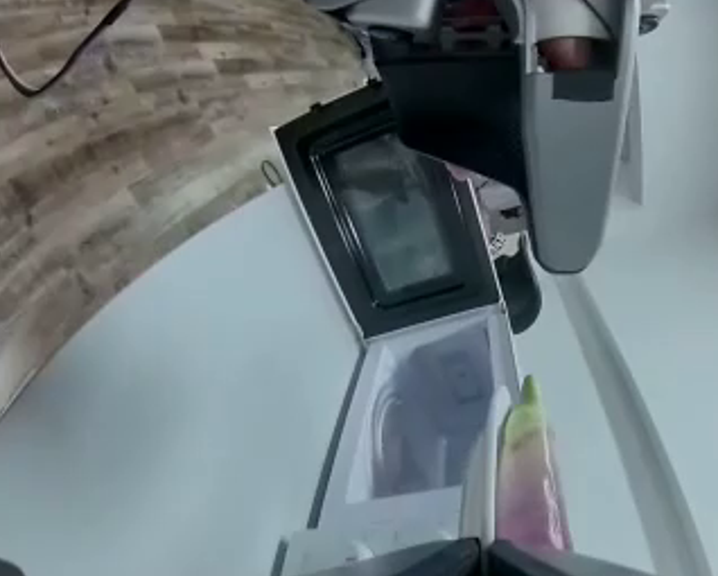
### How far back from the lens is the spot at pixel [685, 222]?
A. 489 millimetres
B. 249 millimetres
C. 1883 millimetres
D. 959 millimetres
C

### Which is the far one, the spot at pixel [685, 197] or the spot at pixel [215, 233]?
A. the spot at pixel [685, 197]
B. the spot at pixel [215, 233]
A

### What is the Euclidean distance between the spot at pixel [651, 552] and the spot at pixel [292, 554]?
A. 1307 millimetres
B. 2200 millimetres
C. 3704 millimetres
A

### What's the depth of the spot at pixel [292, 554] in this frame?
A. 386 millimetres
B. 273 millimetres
B

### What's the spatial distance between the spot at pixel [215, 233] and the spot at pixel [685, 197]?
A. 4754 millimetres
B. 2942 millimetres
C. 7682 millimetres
B

